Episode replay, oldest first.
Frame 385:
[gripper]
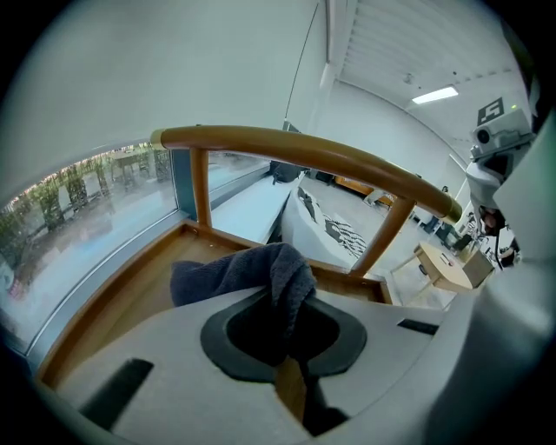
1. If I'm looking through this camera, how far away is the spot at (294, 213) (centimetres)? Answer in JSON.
{"value_cm": 83.4}
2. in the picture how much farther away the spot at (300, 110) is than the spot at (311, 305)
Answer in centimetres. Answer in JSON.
{"value_cm": 121.9}
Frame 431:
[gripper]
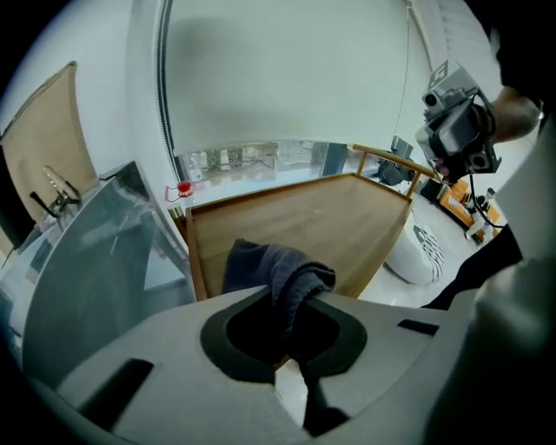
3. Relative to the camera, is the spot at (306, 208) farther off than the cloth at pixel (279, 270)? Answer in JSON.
{"value": true}
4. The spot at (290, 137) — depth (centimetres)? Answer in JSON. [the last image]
{"value_cm": 48.7}
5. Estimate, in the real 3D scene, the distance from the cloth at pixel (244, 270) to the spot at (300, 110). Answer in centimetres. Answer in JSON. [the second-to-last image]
{"value_cm": 182.5}
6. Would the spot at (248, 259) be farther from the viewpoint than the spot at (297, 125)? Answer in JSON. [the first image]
{"value": false}
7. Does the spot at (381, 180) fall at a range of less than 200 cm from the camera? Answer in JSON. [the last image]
{"value": true}
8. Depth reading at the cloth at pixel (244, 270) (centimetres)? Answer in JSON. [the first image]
{"value_cm": 10.7}
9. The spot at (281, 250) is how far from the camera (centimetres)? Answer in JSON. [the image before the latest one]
{"value_cm": 10.7}
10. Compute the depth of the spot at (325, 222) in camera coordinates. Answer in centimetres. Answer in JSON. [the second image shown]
{"value_cm": 26.6}
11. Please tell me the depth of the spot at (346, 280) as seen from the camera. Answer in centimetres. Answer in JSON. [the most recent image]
{"value_cm": 16.5}
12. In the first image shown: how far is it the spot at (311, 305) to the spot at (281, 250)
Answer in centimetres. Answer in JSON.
{"value_cm": 4.9}
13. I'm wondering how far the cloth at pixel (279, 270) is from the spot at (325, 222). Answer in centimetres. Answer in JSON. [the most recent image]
{"value_cm": 20.0}
